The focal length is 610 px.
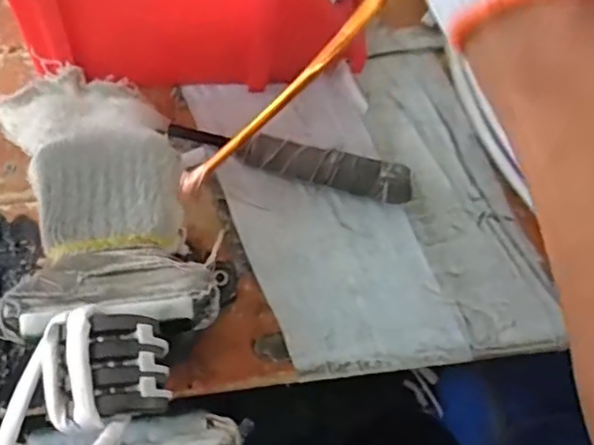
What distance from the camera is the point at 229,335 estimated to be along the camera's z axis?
1.387 ft

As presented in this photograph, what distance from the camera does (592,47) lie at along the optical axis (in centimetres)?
18.6

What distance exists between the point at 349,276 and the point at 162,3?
22.0cm

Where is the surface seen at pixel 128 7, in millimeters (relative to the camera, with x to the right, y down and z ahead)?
(-111, -134, 421)

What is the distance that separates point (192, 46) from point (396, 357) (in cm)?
26.5

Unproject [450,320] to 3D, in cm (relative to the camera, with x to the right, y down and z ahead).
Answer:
(10.9, 7.4, 45.3)

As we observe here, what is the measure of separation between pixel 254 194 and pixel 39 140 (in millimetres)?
168

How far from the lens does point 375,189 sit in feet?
1.520

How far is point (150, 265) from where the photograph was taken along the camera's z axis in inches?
12.08

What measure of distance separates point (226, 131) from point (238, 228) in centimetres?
7.9

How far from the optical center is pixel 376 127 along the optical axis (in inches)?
20.18

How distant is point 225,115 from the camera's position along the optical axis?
19.46 inches

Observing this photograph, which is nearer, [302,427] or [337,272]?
[337,272]

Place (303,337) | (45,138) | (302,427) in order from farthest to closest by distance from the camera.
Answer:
1. (302,427)
2. (303,337)
3. (45,138)

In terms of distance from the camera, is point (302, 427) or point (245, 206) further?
point (302, 427)

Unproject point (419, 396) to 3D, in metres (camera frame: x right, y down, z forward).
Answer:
(0.253, 0.371, 1.280)

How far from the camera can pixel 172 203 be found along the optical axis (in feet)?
1.138

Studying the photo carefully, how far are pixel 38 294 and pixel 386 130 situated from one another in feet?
1.029

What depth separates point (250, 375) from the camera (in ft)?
1.367

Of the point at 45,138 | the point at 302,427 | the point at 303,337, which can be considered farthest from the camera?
the point at 302,427

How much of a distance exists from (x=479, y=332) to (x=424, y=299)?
0.046m

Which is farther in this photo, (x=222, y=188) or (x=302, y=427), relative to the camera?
(x=302, y=427)

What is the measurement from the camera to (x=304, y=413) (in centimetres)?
122.7
